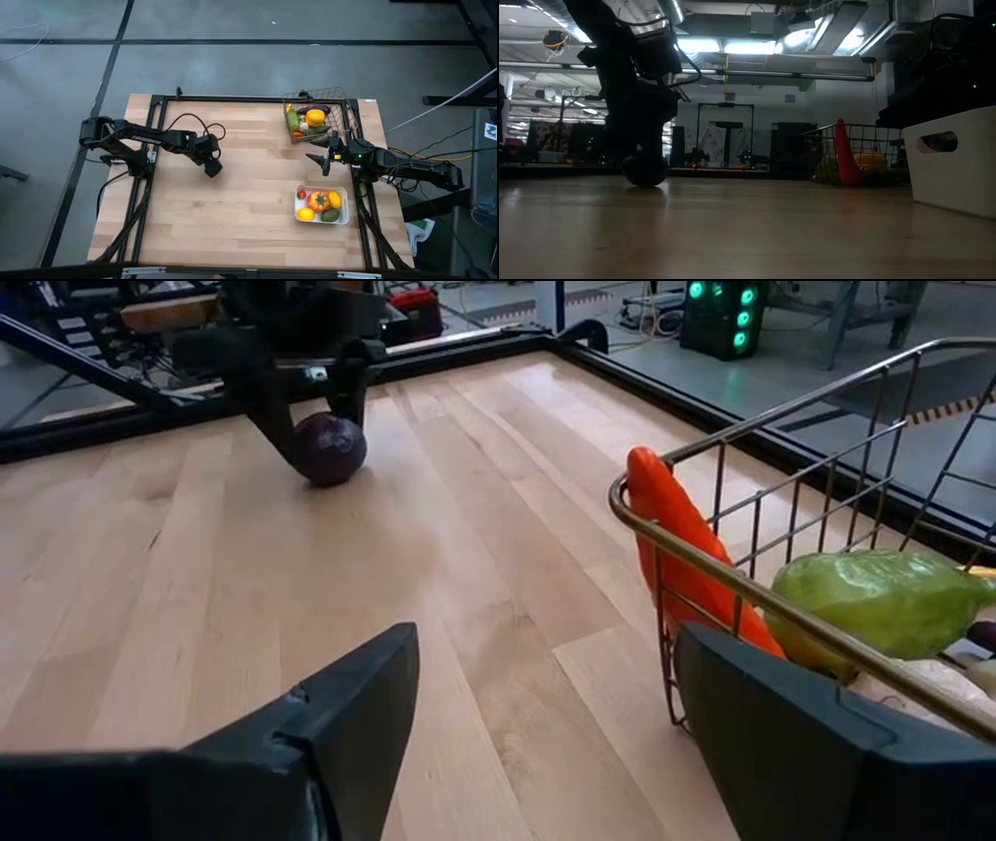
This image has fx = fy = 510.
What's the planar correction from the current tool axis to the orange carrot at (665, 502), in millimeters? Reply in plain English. The horizontal and vertical correction to target the orange carrot at (665, 502) is 41 mm to the right and 19 mm up.
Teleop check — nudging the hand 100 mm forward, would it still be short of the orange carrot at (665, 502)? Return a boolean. false
